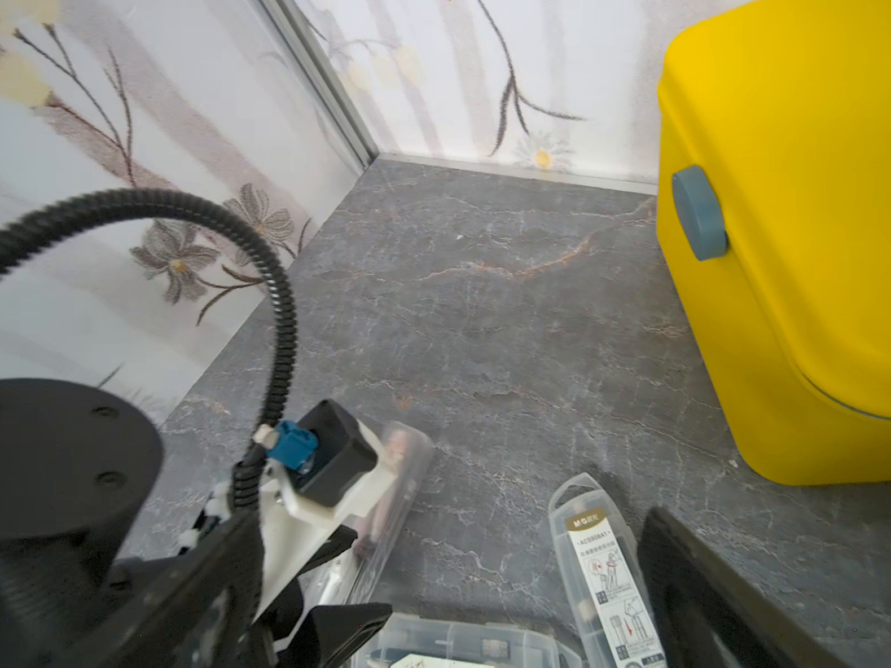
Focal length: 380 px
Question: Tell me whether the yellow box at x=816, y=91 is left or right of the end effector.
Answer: Right

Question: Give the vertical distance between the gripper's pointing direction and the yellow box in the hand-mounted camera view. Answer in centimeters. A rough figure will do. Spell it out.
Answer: Up ten centimetres

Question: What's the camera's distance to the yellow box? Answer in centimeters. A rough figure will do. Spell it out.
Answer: Seventeen centimetres

